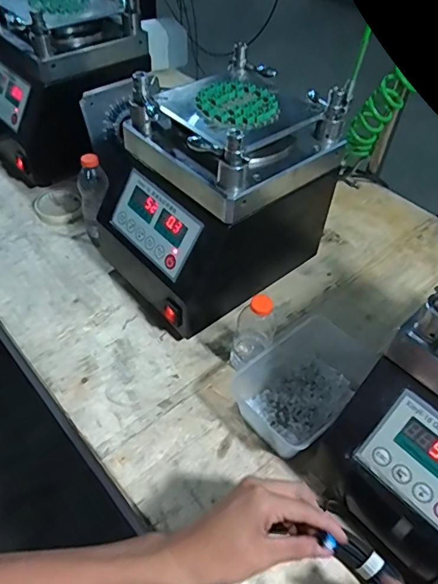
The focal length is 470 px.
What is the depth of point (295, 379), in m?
0.577
